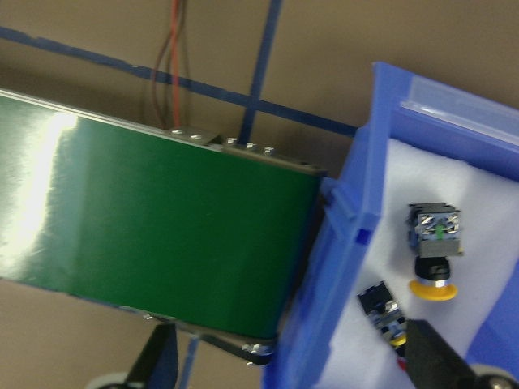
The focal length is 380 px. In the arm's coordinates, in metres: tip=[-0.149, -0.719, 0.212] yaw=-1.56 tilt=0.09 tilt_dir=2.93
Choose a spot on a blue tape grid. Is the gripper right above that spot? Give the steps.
Blue tape grid: pixel (10, 34)
Spot straight below the gripper: (279, 234)
Offset right in the picture ≈ -0.233 m
Offset up in the picture ≈ 0.167 m
Picture right, in the arm's axes = (cos(yaw), sin(yaw)) = (cos(-1.56), sin(-1.56)) = (0.011, -1.000)
Picture up, in the arm's axes = (-sin(yaw), cos(yaw)) = (1.000, 0.011)
Move = offset right · picture right + offset up · picture up = -0.233 · (0.011, -1.000) + 0.167 · (1.000, 0.011) = (0.164, 0.235) m
Target = tip + move = (-0.149, -0.719) + (0.164, 0.235) = (0.015, -0.484) m
Length of the move = √(0.164² + 0.235²) = 0.287 m
Lined up (within 0.02 m)? 0.287 ≥ 0.02, so no
